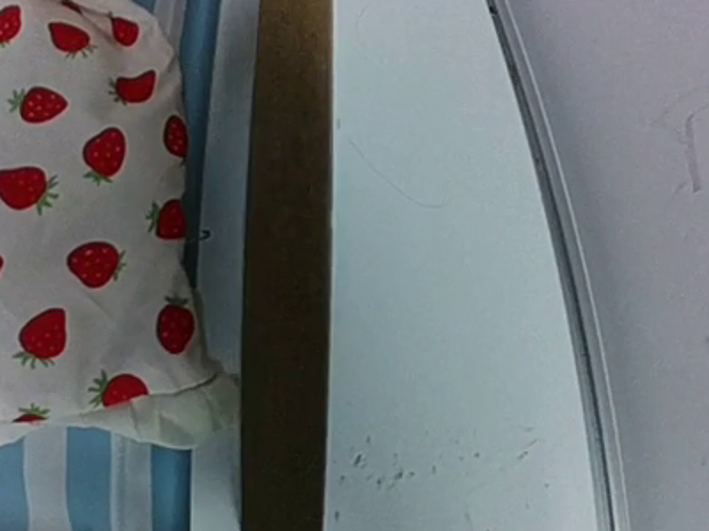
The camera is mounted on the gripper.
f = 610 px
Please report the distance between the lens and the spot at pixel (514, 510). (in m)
around 0.345 m
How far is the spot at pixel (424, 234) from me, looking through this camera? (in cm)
around 38.1 cm
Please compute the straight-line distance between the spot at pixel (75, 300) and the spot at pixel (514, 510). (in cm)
around 28.6 cm
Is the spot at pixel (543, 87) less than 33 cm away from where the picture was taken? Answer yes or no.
no
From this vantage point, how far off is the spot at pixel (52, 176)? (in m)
around 0.183 m
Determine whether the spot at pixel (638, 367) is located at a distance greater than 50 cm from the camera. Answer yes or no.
no
